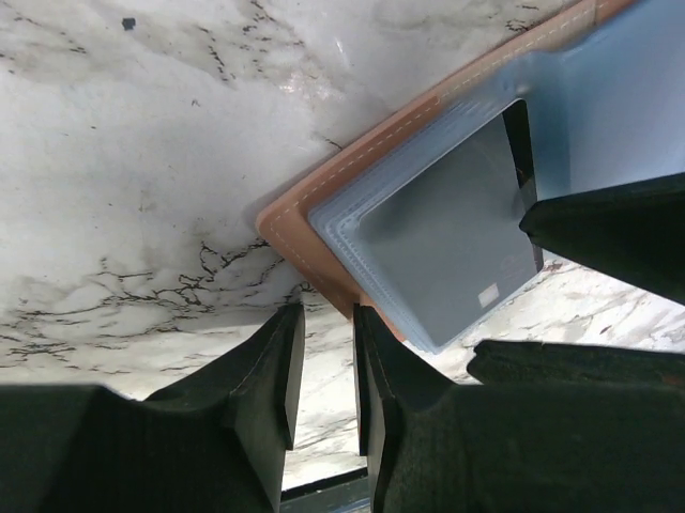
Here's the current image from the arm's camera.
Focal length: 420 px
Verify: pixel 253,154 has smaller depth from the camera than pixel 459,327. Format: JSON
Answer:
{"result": true}
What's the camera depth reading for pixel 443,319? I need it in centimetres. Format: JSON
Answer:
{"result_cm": 15.6}
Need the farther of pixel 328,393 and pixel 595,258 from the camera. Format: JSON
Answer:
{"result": "pixel 328,393"}
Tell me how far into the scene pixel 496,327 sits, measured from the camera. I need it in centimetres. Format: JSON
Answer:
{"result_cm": 22.6}
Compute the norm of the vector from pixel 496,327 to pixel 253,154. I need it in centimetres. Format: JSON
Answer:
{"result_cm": 17.3}
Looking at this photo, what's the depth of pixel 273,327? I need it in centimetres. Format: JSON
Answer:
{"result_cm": 11.7}
